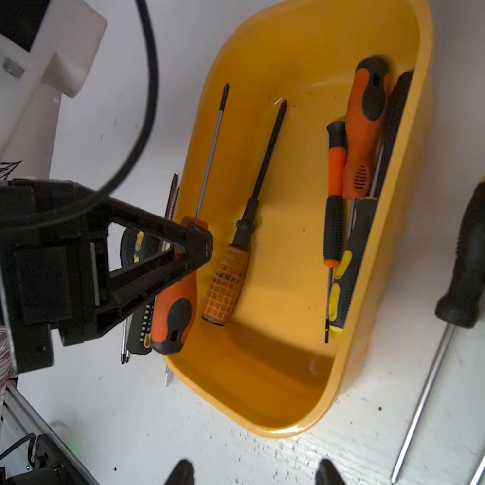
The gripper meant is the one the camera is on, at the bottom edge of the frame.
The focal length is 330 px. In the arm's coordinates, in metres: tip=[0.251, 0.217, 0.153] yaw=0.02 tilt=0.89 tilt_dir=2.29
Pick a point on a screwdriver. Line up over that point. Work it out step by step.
Screwdriver: pixel (173, 316)
Spot straight below the gripper: (390, 410)
Error right in the image ≈ -0.104 m
Error up in the image ≈ 0.054 m
Image right, in the arm's axes = (cos(yaw), sin(yaw)) = (cos(0.02), sin(0.02)) = (1.000, 0.020)
Image up, in the arm's axes = (-sin(yaw), cos(yaw)) = (-0.020, 1.000)
Move = error right × image right + error up × image up = -0.104 × (1.000, 0.020) + 0.054 × (-0.020, 1.000) = (-0.105, 0.052) m
New position = tip + move = (0.251, 0.217) + (-0.105, 0.052) = (0.146, 0.269) m
Length of the move = √((-0.105)² + 0.052²) = 0.117 m
Lined up already (within 0.02 m)? 0.117 ≥ 0.02, so no
